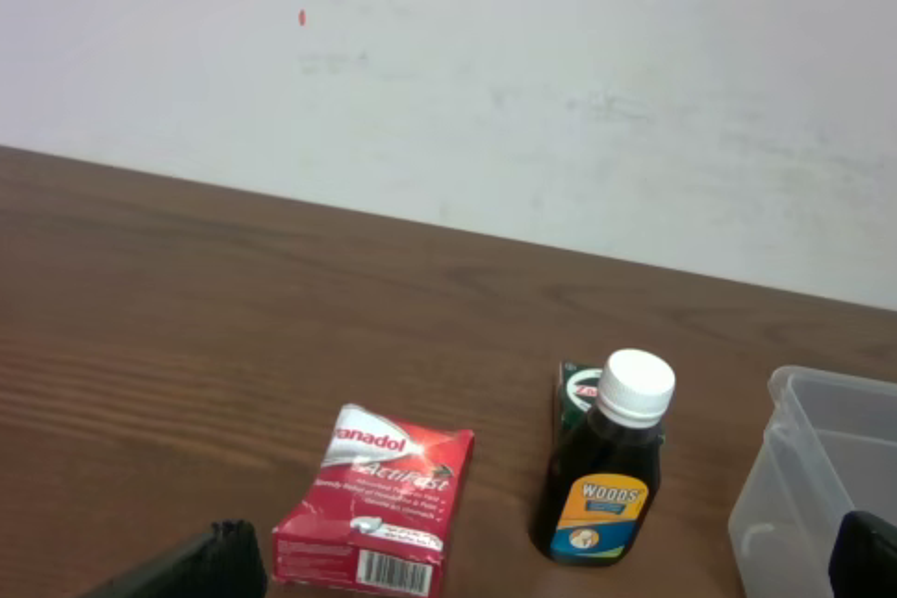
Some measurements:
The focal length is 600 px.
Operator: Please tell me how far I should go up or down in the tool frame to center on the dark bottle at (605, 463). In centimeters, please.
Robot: It's 9.1 cm down in the gripper's frame.
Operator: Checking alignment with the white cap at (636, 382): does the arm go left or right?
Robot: right
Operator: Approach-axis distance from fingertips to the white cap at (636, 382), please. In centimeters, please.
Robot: The white cap at (636, 382): 14.1 cm.
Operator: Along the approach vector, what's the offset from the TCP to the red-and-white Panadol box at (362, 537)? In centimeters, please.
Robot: That'd be 11.3 cm.
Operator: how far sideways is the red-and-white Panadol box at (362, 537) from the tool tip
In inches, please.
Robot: 2.7 in left.
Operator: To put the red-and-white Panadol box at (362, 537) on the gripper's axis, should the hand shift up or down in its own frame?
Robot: You'd move down.
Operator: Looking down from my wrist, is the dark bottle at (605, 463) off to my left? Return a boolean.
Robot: False
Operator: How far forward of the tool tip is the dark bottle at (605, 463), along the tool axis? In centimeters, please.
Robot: 13.7 cm forward.
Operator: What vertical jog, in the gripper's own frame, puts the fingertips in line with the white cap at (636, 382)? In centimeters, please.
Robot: It's 5.3 cm down.
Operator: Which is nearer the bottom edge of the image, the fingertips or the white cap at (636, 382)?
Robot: The fingertips are nearer the bottom of the image than the white cap at (636, 382).
